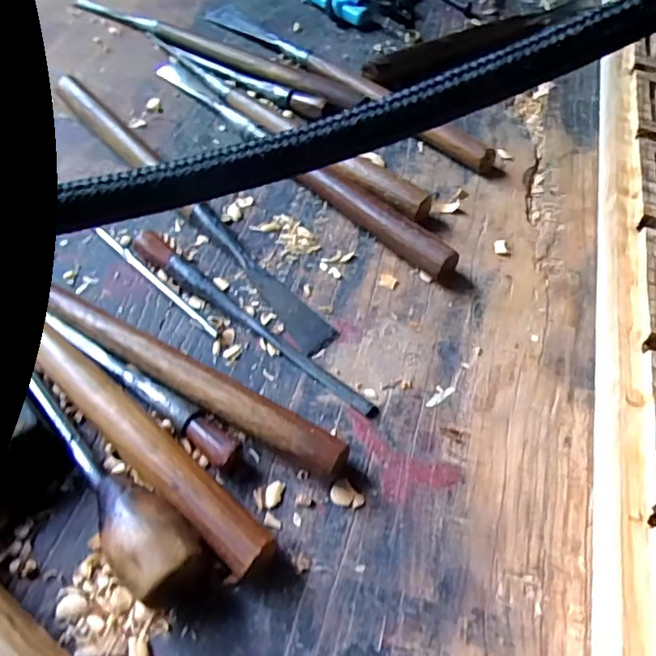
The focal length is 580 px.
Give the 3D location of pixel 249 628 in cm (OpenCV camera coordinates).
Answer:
(-2.8, 10.8, 20.8)

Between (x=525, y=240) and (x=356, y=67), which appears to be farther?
(x=356, y=67)

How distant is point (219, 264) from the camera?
0.309 metres

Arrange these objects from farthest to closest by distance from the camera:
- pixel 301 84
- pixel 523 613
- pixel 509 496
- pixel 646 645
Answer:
pixel 301 84, pixel 509 496, pixel 523 613, pixel 646 645

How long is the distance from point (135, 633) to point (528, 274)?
0.251 meters

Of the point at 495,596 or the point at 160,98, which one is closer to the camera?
the point at 495,596

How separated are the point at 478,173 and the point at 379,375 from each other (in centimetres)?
16.5

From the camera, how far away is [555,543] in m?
0.231

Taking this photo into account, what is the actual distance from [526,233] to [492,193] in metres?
0.036

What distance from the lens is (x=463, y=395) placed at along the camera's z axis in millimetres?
268

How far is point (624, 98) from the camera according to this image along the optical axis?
38.6cm

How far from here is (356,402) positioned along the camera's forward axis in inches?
10.26

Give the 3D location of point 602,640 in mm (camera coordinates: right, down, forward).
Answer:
(95, 108, 200)

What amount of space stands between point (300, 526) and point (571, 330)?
16.9 centimetres

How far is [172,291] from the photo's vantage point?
0.294 metres

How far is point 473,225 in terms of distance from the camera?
1.102ft

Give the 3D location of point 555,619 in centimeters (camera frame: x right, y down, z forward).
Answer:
(8.4, 10.8, 21.4)

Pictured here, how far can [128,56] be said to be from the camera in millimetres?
411

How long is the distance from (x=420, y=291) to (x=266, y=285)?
0.081 metres

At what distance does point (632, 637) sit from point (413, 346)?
5.66 inches

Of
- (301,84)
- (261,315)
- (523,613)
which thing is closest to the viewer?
(523,613)

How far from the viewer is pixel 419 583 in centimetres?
21.9

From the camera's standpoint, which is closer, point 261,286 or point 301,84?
point 261,286
